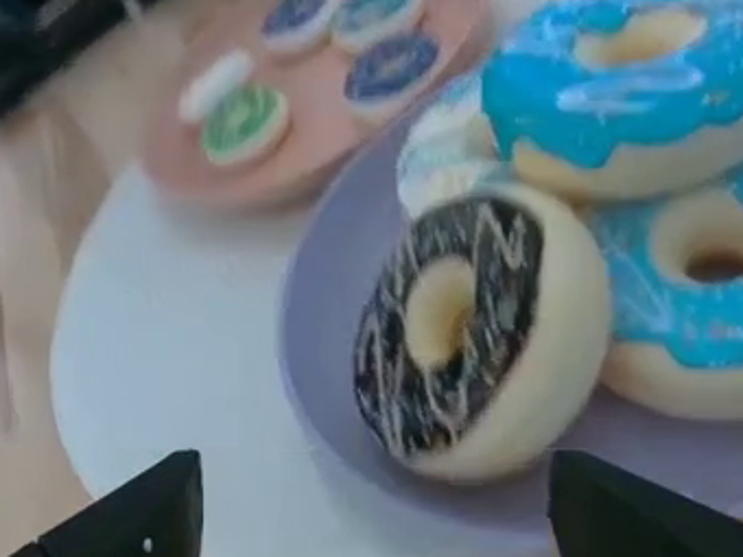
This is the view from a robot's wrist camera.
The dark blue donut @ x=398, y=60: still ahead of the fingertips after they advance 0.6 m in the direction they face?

No

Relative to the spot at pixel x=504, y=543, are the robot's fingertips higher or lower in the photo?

Higher

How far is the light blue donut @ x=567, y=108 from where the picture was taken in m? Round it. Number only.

0.18

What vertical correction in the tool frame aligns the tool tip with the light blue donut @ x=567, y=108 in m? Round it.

up: 0.05

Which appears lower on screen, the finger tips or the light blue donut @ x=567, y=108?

The finger tips

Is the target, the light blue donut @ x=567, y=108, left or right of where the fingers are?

right

